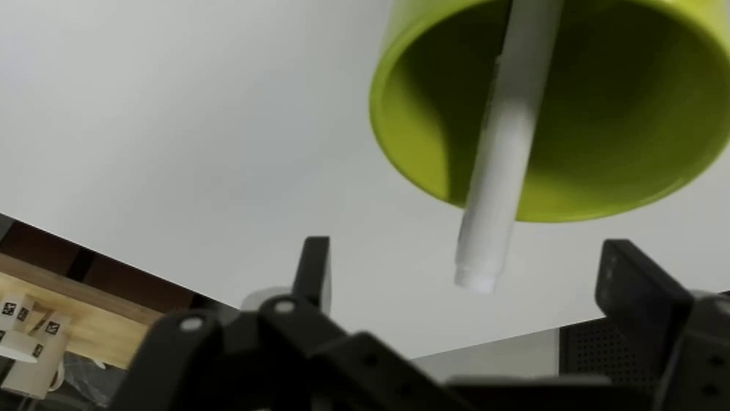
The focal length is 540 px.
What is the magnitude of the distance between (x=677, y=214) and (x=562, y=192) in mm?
180

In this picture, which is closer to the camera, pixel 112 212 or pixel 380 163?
pixel 380 163

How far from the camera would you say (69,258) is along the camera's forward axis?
1296 millimetres

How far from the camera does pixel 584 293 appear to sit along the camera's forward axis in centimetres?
41.4

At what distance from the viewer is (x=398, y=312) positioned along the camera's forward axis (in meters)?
0.524

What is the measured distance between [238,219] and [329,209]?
0.282 ft

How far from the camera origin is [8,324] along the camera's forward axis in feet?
3.109

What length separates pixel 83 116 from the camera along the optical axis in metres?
0.349

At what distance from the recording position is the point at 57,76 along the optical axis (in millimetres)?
319

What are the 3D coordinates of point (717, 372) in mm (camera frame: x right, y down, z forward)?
(58, 28, 90)

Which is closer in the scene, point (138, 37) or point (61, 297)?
point (138, 37)

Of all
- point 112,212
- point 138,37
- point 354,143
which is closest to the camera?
point 138,37

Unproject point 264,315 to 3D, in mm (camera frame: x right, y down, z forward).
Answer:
(-21, 23, 114)

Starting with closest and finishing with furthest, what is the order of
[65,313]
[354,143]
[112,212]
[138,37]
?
[138,37]
[354,143]
[112,212]
[65,313]

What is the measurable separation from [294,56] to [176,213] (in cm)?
22.7

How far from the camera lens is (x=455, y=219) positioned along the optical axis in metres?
0.361

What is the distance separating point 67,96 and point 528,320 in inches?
15.61

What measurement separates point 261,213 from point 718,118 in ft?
1.074

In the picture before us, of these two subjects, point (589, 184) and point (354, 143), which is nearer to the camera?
point (589, 184)

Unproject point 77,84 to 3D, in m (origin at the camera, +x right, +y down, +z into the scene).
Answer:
(-0.171, -0.072, 0.322)

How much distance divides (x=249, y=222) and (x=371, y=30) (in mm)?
229

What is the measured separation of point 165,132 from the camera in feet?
1.130

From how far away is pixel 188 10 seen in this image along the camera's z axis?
10.01 inches
